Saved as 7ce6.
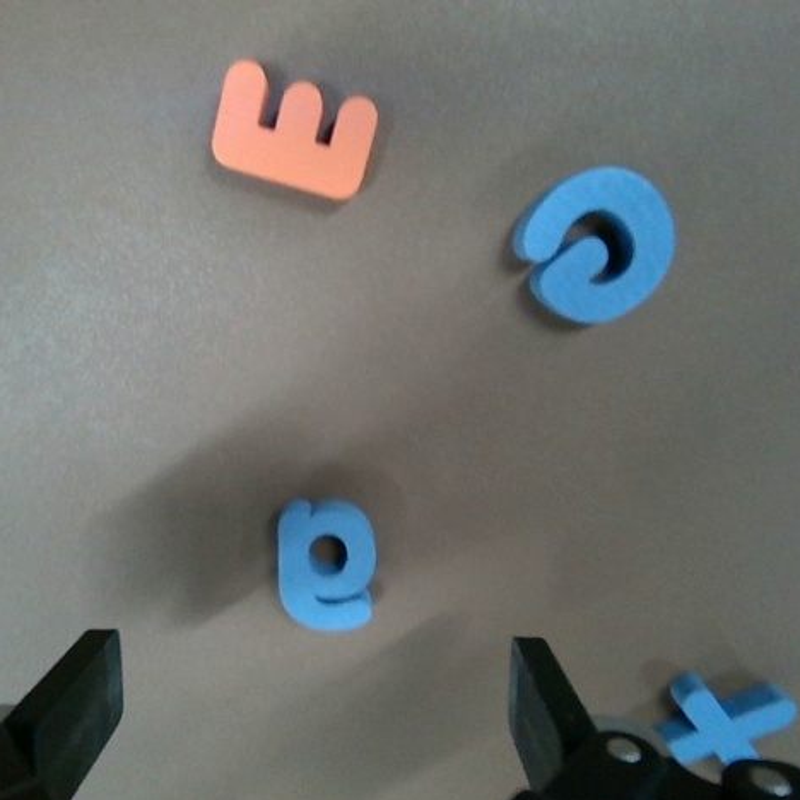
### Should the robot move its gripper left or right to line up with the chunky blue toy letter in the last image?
right

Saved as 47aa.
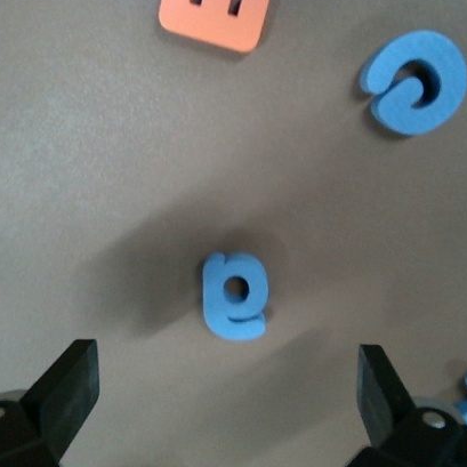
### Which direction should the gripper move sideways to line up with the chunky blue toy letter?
right

